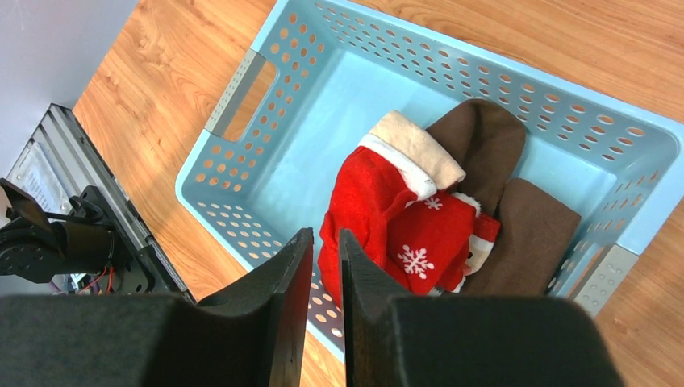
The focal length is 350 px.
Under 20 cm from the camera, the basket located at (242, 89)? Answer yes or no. No
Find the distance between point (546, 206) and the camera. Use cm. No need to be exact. I'd estimate 22 cm.
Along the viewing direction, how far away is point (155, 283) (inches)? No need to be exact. About 16 in from the camera.
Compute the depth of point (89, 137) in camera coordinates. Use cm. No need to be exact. Somewhere near 53 cm.
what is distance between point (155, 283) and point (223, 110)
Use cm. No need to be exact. 25 cm
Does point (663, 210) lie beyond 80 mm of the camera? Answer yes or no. Yes
